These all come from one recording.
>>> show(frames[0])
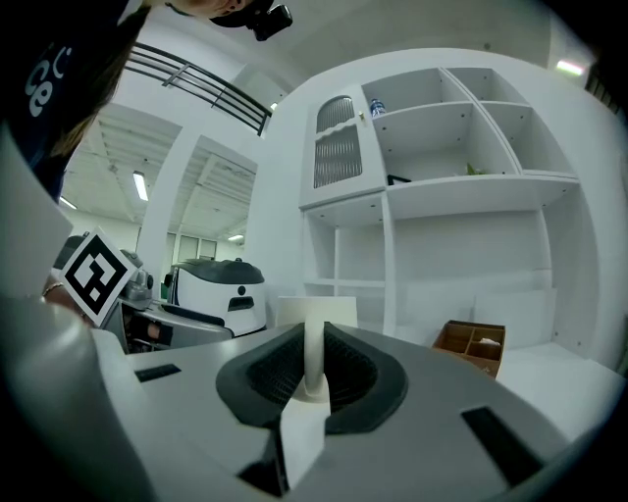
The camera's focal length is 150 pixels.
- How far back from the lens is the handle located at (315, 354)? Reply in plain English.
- The handle located at (315, 354) appears at a camera distance of 10.3 centimeters.
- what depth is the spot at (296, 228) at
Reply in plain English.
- From the lens, the spot at (296, 228) is about 102.0 centimeters away.
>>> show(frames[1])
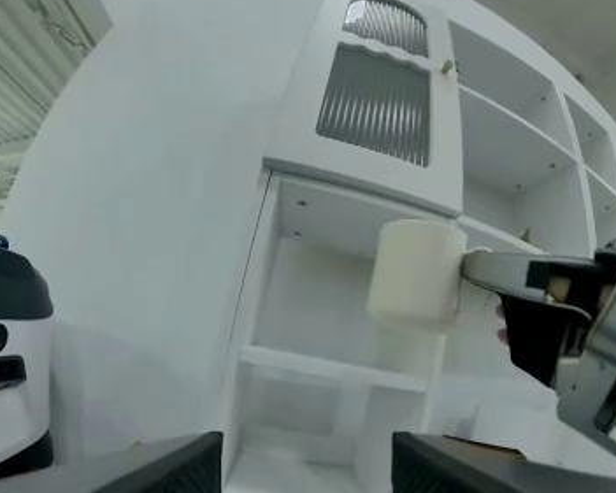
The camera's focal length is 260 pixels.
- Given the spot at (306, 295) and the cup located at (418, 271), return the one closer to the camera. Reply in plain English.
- Weighing the spot at (306, 295) against the cup located at (418, 271) for camera distance, the nearer is the cup located at (418, 271).
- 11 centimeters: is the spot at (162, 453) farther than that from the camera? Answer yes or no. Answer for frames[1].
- No.
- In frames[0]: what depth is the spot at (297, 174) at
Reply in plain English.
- The distance between the lens and the spot at (297, 174) is 110.9 centimeters.
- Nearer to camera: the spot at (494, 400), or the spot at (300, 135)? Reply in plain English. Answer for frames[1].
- The nearer to the camera, of the spot at (494, 400) and the spot at (300, 135), is the spot at (300, 135).
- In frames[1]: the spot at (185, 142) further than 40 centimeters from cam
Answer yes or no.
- Yes.
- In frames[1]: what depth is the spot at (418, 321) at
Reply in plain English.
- The picture puts the spot at (418, 321) at a depth of 20.9 centimeters.
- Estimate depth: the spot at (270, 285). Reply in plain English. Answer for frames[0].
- Measured from the camera, the spot at (270, 285) is 111.5 centimeters away.
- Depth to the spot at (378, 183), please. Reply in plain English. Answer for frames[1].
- The distance between the camera and the spot at (378, 183) comes out to 36.7 centimeters.
